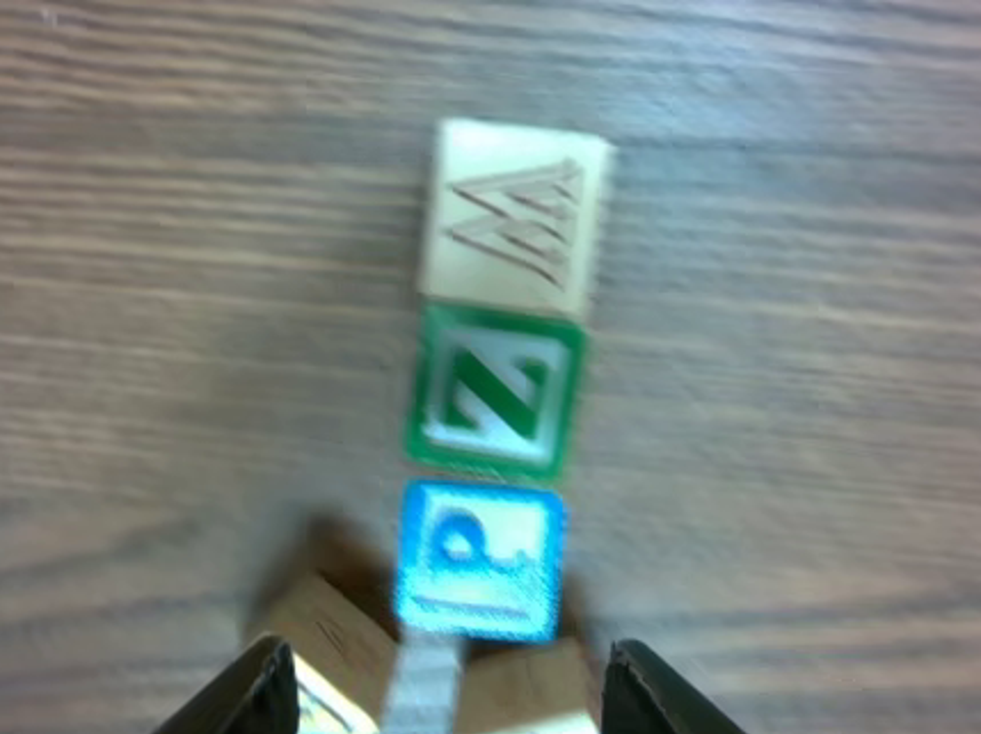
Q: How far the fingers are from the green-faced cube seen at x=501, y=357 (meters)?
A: 0.058m
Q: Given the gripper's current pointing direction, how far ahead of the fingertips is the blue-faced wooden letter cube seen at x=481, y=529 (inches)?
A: 1.8in
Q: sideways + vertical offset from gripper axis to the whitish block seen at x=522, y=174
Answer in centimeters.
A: Right 1.3cm; up 5.5cm
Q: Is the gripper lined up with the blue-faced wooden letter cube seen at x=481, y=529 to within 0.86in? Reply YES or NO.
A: YES
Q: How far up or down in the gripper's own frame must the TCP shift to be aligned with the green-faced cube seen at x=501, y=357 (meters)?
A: Up 0.025m
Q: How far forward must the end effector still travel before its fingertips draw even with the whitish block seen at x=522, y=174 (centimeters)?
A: 5.8cm
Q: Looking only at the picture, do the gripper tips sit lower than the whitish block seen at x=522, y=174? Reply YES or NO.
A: YES
